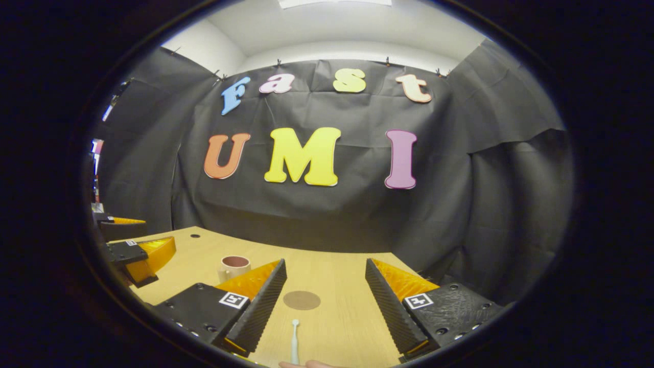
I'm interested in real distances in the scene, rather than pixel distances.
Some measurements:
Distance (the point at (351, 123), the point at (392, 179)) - 37 cm
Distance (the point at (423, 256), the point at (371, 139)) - 70 cm
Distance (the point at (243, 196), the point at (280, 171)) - 25 cm
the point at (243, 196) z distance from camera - 76 cm
